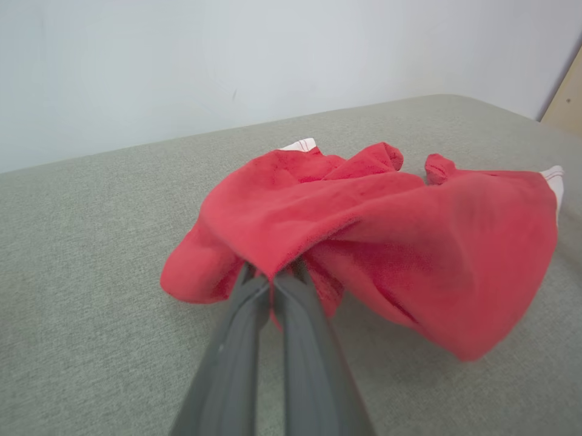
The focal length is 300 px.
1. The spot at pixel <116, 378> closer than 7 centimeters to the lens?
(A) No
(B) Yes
(A)
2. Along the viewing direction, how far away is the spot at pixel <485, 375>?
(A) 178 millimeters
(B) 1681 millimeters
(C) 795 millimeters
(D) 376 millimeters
(A)
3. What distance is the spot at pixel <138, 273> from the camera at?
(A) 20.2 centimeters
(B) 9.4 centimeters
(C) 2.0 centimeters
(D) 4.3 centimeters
(A)
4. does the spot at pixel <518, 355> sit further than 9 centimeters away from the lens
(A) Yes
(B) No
(A)
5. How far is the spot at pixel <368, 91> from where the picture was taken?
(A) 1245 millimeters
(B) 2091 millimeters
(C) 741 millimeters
(C)
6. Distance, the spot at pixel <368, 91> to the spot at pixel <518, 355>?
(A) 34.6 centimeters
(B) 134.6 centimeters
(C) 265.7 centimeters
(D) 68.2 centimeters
(D)
